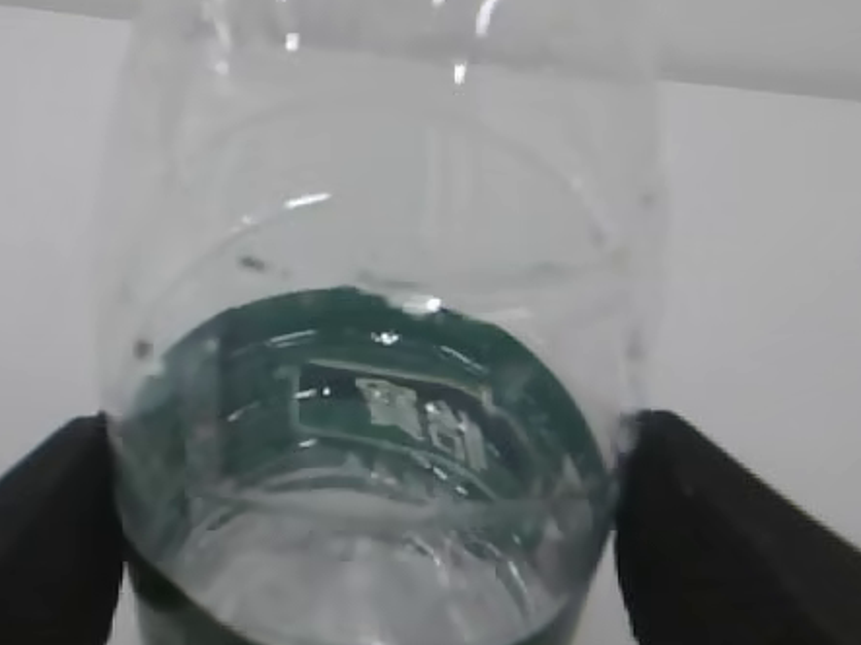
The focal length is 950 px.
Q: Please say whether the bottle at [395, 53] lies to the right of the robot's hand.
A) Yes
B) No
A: A
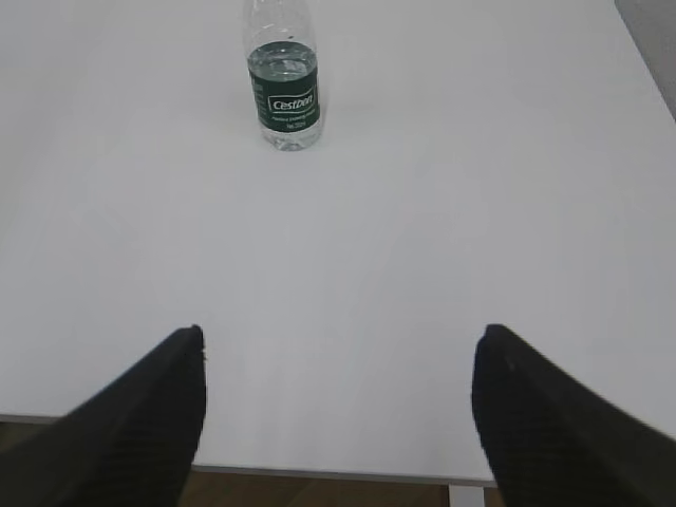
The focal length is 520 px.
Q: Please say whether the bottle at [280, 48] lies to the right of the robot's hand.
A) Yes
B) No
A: B
